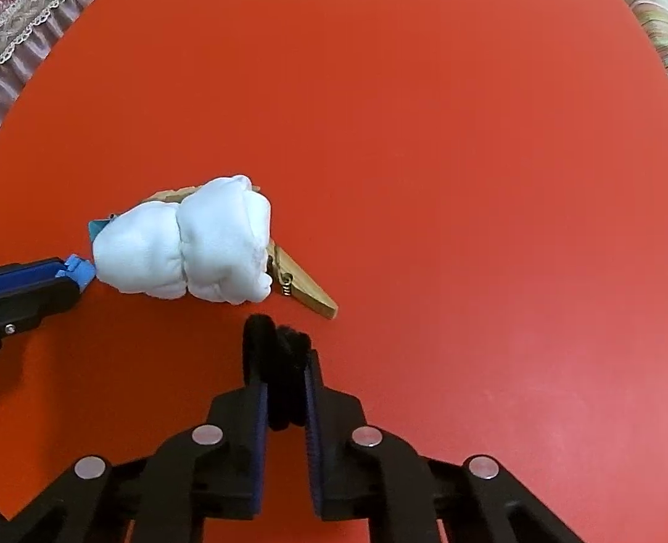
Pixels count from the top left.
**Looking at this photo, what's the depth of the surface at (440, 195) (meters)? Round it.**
0.16

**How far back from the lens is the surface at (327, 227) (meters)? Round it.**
0.16

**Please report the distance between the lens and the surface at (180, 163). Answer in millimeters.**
172

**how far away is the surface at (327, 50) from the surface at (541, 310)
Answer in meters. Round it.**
0.17

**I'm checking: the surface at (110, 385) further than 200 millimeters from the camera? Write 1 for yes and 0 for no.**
0

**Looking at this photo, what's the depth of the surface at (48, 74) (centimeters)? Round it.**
22

